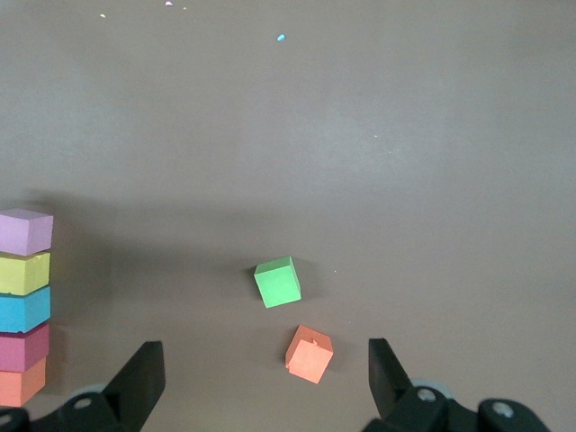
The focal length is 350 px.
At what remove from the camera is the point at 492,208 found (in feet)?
1.96

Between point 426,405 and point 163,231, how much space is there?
56.8cm

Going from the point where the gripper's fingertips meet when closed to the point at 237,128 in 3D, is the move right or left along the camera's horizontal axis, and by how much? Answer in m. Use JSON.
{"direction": "left", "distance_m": 0.078}

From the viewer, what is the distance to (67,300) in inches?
24.47

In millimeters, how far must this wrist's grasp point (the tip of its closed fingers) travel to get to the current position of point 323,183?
450

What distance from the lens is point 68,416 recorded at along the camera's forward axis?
0.10 metres

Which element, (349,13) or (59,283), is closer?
(349,13)

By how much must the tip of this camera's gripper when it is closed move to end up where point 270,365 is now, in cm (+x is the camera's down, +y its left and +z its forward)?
(21.2, 2.5, 47.3)

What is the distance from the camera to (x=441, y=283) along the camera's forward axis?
2.017ft

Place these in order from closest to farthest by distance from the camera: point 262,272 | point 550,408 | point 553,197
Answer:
1. point 262,272
2. point 553,197
3. point 550,408

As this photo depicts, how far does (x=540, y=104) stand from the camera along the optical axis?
57.4 centimetres

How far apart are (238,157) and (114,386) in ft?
1.64

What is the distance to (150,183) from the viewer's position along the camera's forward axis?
23.36 inches

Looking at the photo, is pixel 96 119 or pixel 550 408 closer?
pixel 96 119

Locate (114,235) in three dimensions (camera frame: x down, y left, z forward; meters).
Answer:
(0.031, 0.307, 0.605)

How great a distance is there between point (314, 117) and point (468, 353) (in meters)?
0.51

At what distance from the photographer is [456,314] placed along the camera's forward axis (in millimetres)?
622

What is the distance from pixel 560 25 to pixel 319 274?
0.56m

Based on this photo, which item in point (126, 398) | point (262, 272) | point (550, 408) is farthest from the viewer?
point (550, 408)

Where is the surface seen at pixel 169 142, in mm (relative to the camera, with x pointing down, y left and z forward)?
(-126, 203, 585)

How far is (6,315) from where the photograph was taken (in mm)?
563

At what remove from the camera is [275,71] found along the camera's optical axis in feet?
1.87

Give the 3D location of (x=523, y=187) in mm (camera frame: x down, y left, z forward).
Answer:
(-51, -400, 592)

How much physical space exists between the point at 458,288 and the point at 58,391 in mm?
759

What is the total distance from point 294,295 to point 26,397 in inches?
19.80

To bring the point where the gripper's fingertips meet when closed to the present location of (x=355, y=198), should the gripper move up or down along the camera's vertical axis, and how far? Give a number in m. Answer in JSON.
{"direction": "up", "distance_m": 0.092}

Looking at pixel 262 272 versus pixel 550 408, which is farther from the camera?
pixel 550 408
